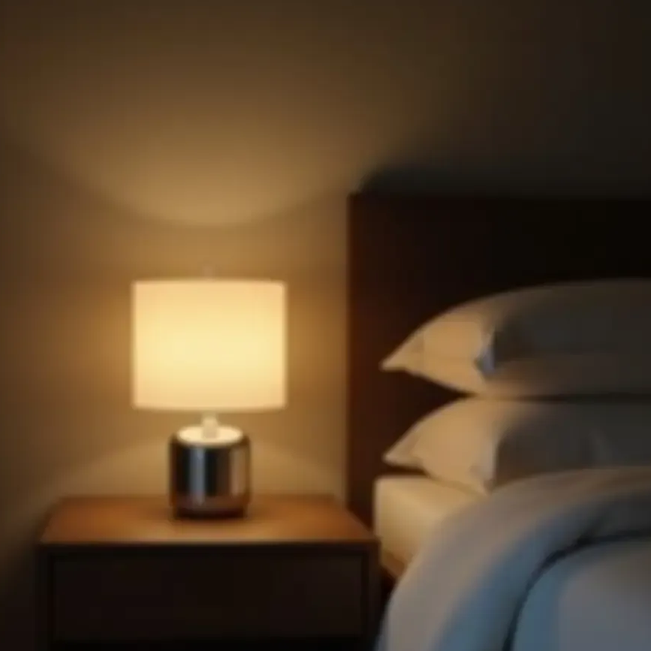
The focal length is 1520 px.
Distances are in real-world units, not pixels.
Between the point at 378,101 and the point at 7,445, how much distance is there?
0.94 m

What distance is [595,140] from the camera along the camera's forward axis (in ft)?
9.70

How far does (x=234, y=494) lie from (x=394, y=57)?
893mm

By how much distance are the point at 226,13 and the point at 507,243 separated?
2.24ft

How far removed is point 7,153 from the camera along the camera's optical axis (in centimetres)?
278

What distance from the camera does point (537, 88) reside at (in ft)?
9.62

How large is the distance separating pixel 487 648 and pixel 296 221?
125 centimetres

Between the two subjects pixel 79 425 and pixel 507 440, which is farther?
pixel 79 425

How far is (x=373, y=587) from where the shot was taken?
93.2 inches

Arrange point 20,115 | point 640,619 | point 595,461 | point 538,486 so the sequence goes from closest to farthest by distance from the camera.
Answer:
point 640,619, point 538,486, point 595,461, point 20,115

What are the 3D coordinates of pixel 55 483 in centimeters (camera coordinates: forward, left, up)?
(281, 50, -29)

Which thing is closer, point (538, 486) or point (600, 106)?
point (538, 486)

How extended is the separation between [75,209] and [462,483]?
2.97 ft

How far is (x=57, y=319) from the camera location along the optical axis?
2.80m

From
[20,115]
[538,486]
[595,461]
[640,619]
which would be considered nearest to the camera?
[640,619]

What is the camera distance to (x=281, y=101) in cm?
284

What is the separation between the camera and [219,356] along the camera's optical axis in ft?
8.26

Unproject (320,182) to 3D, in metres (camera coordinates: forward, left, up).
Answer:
(2.86, 0.01, 0.27)

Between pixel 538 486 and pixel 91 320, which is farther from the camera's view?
pixel 91 320

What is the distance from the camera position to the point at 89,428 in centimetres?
281

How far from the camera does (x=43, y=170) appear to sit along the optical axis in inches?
110

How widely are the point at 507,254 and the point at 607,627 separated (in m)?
1.37

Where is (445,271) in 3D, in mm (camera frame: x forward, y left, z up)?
(2852, -226, 102)
